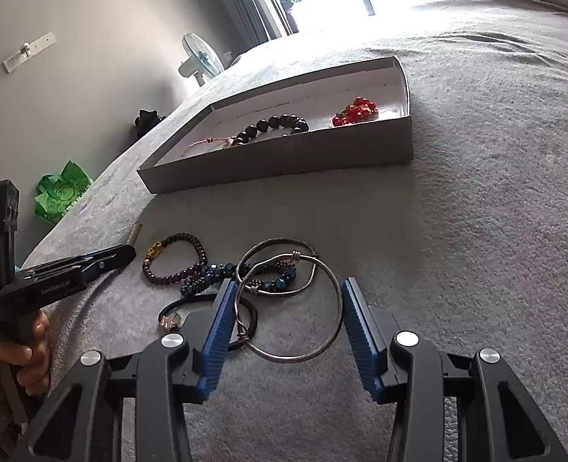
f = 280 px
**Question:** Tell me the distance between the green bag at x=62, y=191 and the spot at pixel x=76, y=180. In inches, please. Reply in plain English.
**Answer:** I'd say 3.8 in.

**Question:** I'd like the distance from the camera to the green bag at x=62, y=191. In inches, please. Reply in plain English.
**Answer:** Depth: 42.1 in.

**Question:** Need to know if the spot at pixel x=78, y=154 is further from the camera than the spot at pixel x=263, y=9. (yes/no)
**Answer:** no

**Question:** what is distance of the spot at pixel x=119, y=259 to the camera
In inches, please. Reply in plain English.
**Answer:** About 8.7 in.

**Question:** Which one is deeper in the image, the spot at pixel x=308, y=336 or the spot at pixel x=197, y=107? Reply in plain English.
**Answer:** That would be the spot at pixel x=197, y=107.

